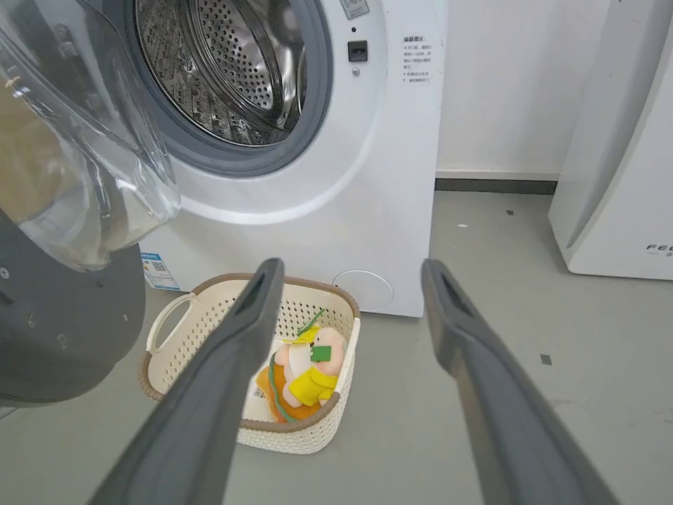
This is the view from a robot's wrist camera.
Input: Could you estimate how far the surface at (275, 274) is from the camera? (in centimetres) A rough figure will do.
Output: 10
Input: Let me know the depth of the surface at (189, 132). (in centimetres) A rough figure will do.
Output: 58
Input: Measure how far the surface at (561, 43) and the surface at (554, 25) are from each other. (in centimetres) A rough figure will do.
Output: 4
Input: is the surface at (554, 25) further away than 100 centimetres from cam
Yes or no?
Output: No.
